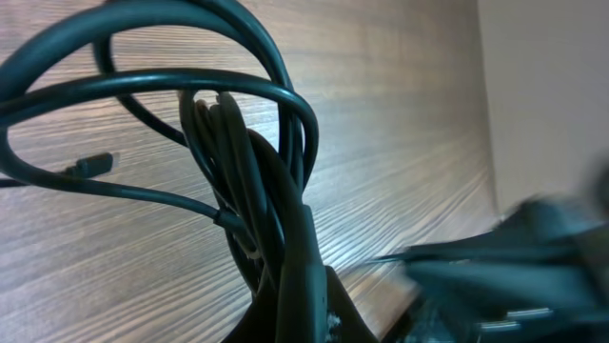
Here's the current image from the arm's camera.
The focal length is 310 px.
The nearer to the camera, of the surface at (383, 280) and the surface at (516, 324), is the surface at (516, 324).
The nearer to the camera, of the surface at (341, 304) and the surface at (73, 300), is the surface at (341, 304).
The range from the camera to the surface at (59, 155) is 192 millimeters.
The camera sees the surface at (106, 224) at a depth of 209 millimeters.
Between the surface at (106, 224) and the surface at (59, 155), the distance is 52 millimeters.
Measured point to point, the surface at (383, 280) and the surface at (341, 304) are 420 millimeters apart.
